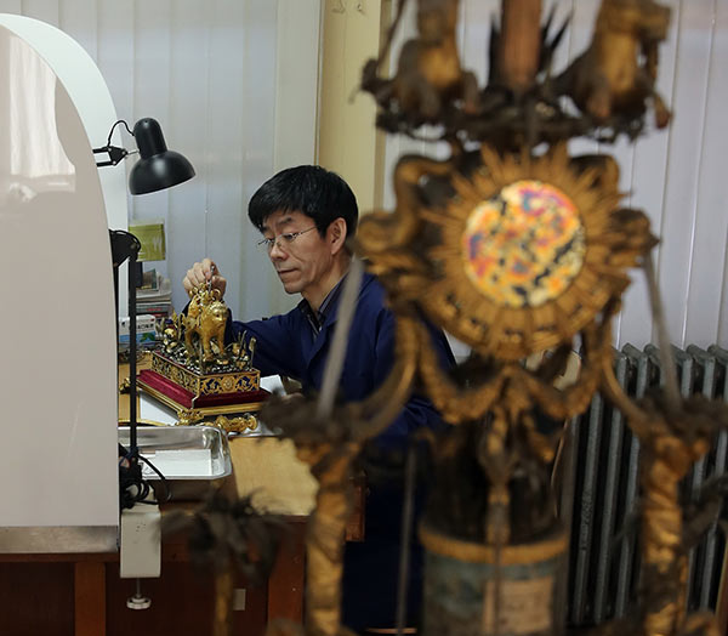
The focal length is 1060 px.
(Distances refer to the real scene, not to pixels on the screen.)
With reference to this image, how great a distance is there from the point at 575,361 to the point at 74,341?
1.12 meters

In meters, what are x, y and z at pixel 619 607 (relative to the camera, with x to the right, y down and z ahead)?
(0.74, 0.84, 3.06)

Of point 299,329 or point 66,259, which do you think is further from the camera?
point 299,329

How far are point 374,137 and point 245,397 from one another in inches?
39.3

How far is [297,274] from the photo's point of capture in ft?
7.69

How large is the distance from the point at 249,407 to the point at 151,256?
1.10 metres

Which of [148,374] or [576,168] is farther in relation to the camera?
[148,374]

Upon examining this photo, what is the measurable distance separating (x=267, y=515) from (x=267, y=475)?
0.91 meters

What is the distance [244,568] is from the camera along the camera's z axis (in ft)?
3.35

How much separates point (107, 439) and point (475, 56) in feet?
5.89

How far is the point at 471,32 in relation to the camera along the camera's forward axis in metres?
2.88

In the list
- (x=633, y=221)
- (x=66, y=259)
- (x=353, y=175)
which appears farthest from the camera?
(x=353, y=175)

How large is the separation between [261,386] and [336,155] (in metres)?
1.05

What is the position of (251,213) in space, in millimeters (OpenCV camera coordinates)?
(-253, -236, 2379)

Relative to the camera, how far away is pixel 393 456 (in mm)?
1039

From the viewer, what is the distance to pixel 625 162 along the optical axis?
296 cm

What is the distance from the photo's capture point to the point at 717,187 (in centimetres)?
294

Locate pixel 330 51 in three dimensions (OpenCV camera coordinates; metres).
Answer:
(-0.11, -0.84, 3.34)

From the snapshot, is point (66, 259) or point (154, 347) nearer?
point (66, 259)

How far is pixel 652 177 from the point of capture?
295cm

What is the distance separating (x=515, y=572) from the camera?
98cm

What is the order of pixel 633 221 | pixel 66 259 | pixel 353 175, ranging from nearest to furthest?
pixel 633 221 < pixel 66 259 < pixel 353 175

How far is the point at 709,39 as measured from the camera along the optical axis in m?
2.87
